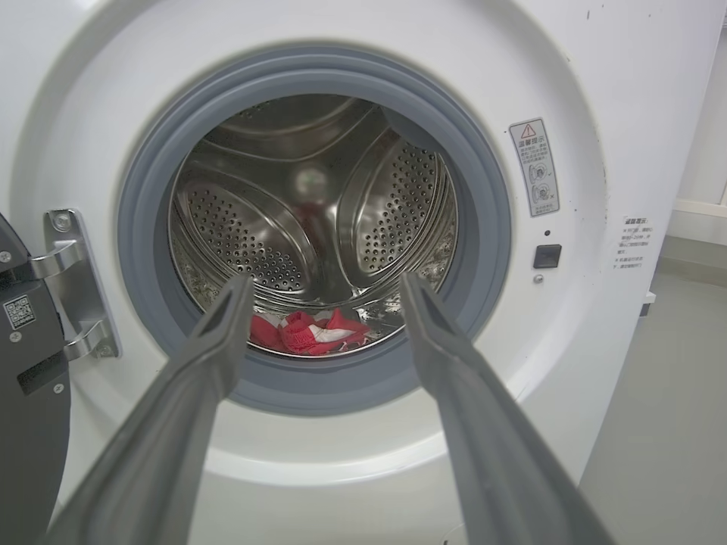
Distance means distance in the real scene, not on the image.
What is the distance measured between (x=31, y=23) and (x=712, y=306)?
1611mm

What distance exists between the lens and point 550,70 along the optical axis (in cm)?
27.7

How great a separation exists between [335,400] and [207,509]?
7.98 inches

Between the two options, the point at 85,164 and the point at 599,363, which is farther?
the point at 599,363

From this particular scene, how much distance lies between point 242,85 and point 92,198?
0.498ft

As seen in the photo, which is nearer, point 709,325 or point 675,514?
point 675,514

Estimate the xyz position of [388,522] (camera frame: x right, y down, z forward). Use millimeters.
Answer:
(30, 307, 465)

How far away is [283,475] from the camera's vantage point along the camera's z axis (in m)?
0.415

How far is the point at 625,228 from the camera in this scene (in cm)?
33.0

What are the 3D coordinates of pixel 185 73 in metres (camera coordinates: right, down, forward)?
(-0.127, -0.143, 0.254)

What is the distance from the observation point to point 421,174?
2.342ft

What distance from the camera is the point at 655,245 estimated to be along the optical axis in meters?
0.343

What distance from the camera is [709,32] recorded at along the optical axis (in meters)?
0.271

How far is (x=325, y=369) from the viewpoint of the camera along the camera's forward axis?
17.51 inches

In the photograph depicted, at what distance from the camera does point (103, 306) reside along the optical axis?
1.039 feet

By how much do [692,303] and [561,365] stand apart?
113.0 cm

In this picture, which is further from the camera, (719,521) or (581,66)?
(719,521)

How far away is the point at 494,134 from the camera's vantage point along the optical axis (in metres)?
0.302

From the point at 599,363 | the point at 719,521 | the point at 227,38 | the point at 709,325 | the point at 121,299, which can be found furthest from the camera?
the point at 709,325

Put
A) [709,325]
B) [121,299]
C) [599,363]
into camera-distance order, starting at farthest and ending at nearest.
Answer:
[709,325] → [599,363] → [121,299]

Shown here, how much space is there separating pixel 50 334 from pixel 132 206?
11.7 centimetres

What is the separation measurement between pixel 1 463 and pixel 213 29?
0.343 meters

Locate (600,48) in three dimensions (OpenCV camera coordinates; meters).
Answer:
(0.167, -0.159, 0.266)
